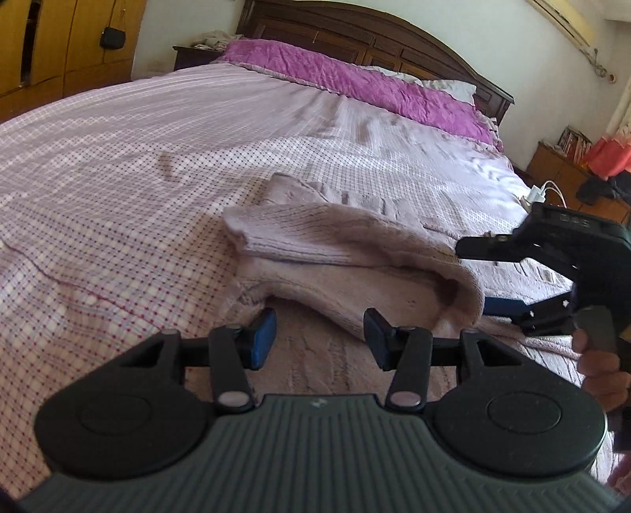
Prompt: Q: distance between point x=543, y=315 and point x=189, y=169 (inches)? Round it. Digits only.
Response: 15

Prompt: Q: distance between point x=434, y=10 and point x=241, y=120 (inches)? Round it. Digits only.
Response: 80

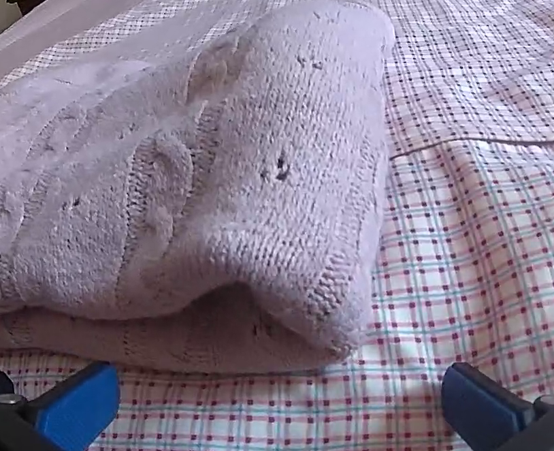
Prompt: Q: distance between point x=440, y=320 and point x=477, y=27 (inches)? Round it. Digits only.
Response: 12

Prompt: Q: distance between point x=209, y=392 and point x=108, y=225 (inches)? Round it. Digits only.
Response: 3

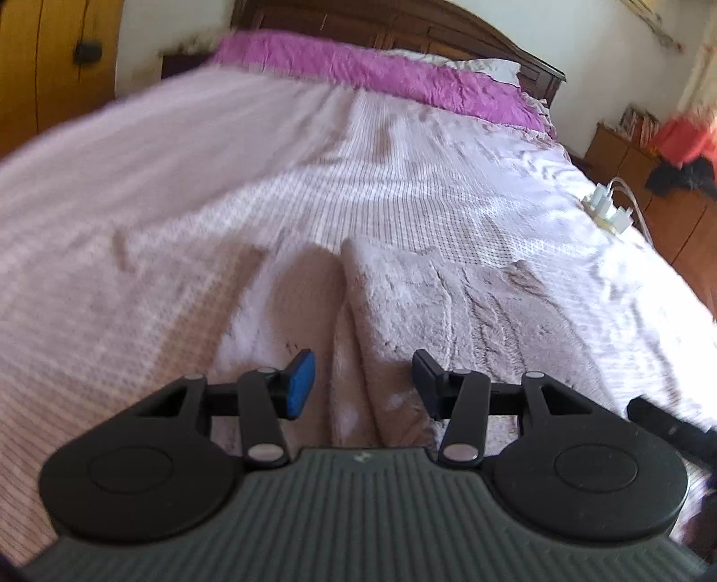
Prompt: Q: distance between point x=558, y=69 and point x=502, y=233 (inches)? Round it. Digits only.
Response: 85

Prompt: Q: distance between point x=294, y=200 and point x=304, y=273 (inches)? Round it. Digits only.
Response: 6

